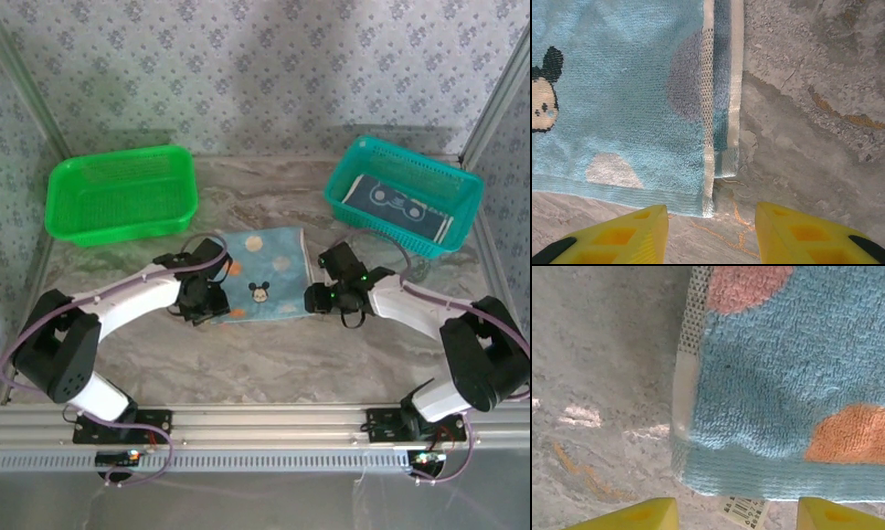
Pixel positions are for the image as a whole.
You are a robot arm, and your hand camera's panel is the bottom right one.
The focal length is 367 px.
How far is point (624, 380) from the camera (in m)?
0.109
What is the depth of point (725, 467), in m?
0.113
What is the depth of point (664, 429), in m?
0.118
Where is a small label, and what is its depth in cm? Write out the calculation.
Position in the image: (743, 511)
Endpoints: (722, 505), (764, 517)
Size in pixels = √((764 - 722)² + (517 - 505)²) = 44 px
Physical size ≈ 1.7 cm
Depth = focal length × physical size / size in pixels = 367 × 1.7 / 44 = 14.2 cm
